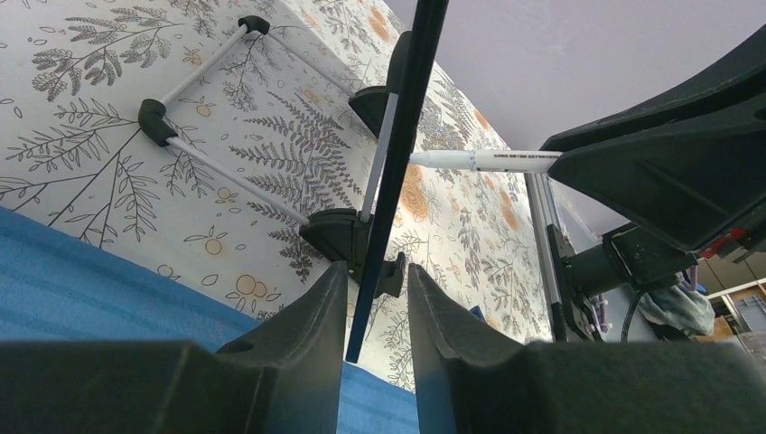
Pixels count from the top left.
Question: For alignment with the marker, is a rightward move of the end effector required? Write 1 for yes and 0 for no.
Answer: 1

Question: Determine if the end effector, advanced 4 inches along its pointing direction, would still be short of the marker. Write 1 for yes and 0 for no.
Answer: 0

